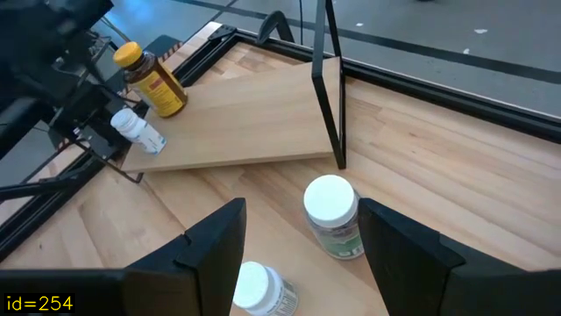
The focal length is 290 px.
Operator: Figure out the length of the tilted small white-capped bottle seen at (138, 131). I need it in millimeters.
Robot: 91 millimeters
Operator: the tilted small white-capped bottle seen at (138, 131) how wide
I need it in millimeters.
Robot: 42 millimeters
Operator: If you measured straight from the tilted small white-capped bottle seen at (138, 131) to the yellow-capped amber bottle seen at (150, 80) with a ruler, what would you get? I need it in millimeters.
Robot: 93 millimeters
